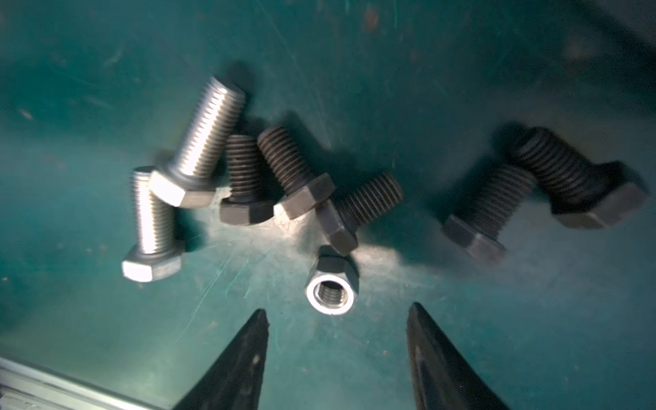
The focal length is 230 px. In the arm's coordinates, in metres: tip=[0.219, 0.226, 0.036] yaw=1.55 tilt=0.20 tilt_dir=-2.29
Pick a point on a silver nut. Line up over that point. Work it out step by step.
Silver nut: pixel (330, 289)
Spot straight below the gripper: (333, 298)
Offset right in the picture ~ -0.003 m
Offset up in the picture ~ 0.001 m
Picture right, in the arm's axes = (cos(yaw), sin(yaw)) = (cos(1.55), sin(1.55)) = (0.021, 1.000)
Picture up, in the arm's axes = (-sin(yaw), cos(yaw)) = (-1.000, 0.021)
Move = offset right * picture right + offset up * picture up = -0.003 * (0.021, 1.000) + 0.001 * (-1.000, 0.021) = (-0.001, -0.003) m
New position = tip + move = (0.219, 0.226) + (-0.001, -0.003) = (0.218, 0.223) m
Length of the move = sqrt((-0.001)**2 + (-0.003)**2) = 0.003 m
Lined up before the move (within 0.02 m)? 0.003 < 0.02, so yes
